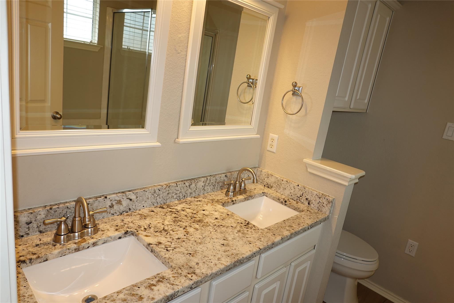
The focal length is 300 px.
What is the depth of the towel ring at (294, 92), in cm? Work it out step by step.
Edges: (293, 81), (293, 115)
Real size ≈ 20.3 cm
Apparent size = 115 − 81 = 34 px
Distance = focal length × real size ÷ apparent size = 300 × 20.3 ÷ 34 = 179.1 cm
